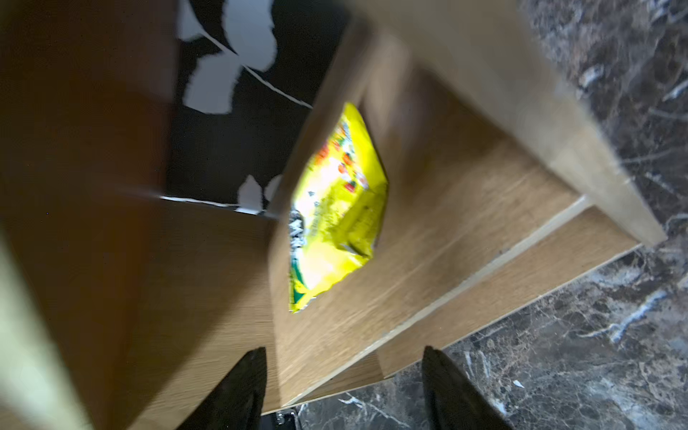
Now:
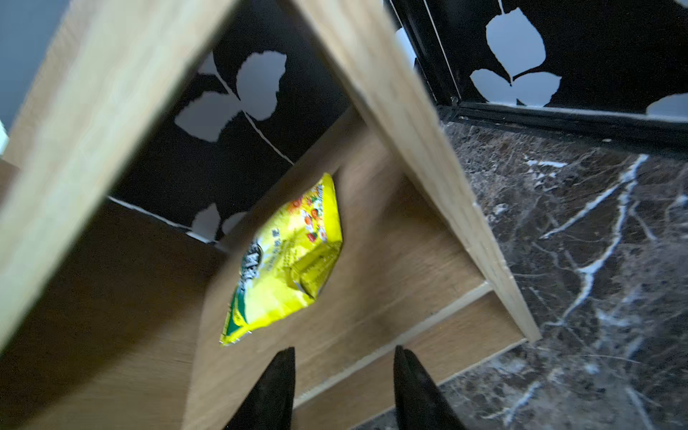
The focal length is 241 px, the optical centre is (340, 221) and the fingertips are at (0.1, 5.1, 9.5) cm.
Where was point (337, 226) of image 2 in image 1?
[376, 165]
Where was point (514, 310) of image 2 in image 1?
[625, 217]
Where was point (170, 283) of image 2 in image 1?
[234, 259]
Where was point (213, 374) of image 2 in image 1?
[290, 330]
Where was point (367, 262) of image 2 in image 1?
[411, 202]
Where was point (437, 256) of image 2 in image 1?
[500, 176]
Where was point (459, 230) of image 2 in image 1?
[534, 141]
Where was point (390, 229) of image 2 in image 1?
[433, 154]
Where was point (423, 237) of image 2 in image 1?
[475, 154]
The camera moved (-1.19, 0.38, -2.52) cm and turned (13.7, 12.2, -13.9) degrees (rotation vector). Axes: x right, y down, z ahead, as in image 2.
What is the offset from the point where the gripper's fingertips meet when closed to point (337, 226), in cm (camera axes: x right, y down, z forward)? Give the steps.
Same point in image 1: (376, 165)
Lens distortion: small
With the camera's turn undone = (376, 165) rotated by (-13.7, -12.2, 13.9) degrees = (330, 227)
Disparity in x = 330 - 337 = -7 px, too small to triangulate
Depth by eye: about 20.5 cm
Right of the camera = (x - centre x) * depth / focal length = (337 - 340) * 20.5 / 241 = -0.3 cm
Down from the camera = (y - centre y) * depth / focal length = (226 - 221) * 20.5 / 241 = 0.4 cm
Offset = (right, down, depth) - fingertips = (-0.3, 0.4, 20.5) - (0.1, 5.1, 9.5) = (-0.4, -4.7, 11.0) cm
Would the fingertips close on that exact spot? no
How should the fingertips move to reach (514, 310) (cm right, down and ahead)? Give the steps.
Same point in image 1: (625, 217)
Lens distortion: small, but non-square pixels can throw off triangulation
Depth by eye: about 15.7 cm
Right of the camera: about 11.4 cm
Down from the camera: about 5.4 cm
Offset = (right, down, depth) - fingertips = (11.4, 5.4, 15.7) - (0.1, 5.1, 9.5) = (11.3, 0.3, 6.2) cm
Would the fingertips close on that exact spot? no
